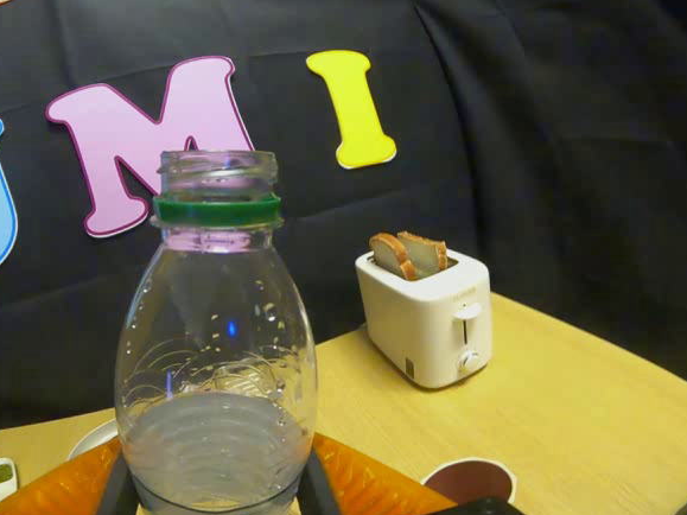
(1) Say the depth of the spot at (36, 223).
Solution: 18.7 in
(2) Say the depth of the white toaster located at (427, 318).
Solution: 17.5 in
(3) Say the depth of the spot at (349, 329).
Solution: 31.2 in
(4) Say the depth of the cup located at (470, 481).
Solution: 9.5 in
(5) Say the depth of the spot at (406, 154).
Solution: 34.4 in
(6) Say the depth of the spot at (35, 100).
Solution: 18.0 in
